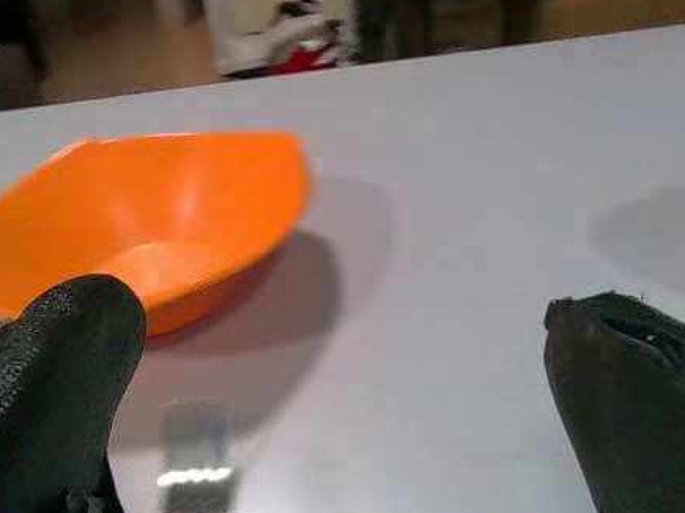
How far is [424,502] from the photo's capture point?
0.745 feet

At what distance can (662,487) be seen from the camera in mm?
75

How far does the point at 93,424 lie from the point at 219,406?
202mm

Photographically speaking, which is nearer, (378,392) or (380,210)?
(378,392)

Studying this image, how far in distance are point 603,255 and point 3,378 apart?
1.056 ft

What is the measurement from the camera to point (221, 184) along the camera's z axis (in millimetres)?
378

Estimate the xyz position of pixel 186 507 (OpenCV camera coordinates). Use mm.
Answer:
(-58, 93, 233)

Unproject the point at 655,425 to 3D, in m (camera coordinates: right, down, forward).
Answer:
(0.036, 0.019, 0.076)

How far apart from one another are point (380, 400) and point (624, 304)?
189 millimetres

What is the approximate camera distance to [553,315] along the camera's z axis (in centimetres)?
10.1

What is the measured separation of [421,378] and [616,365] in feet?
0.651

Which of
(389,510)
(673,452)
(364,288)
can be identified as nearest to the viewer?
(673,452)

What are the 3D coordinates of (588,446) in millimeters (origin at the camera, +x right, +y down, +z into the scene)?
(34, 26, 91)

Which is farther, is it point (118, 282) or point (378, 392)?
point (378, 392)

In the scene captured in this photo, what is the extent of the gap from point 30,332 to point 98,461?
0.020 metres

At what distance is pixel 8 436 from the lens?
0.059 metres

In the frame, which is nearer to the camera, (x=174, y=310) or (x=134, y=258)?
(x=174, y=310)

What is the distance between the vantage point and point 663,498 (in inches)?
2.96

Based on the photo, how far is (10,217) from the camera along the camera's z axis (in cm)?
33.9

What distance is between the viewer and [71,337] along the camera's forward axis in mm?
74

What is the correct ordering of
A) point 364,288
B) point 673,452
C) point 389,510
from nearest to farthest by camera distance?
point 673,452
point 389,510
point 364,288

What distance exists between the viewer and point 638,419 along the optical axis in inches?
3.11

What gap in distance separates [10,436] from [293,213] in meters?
0.251
